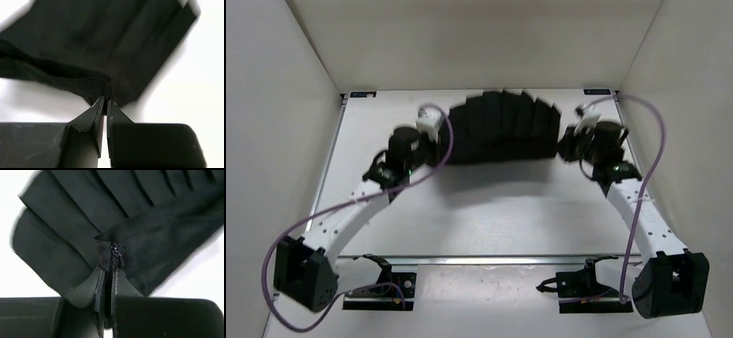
Comparing how far the spot at [196, 303] and the spot at [42, 282] are from the camera, the nearer is the spot at [196, 303].
Comparing how far the spot at [115, 262] and the spot at [23, 271] are from the camera, the nearer is the spot at [115, 262].
In camera coordinates, the spot at [10, 214] has a depth of 361 millimeters.
Along the camera's viewing axis, the spot at [27, 282] is 333 millimeters out.
Between the spot at [42, 282] and the spot at [10, 214], the distance is 159 millimeters.
The distance from the camera to the spot at [13, 295] is 326 millimeters.
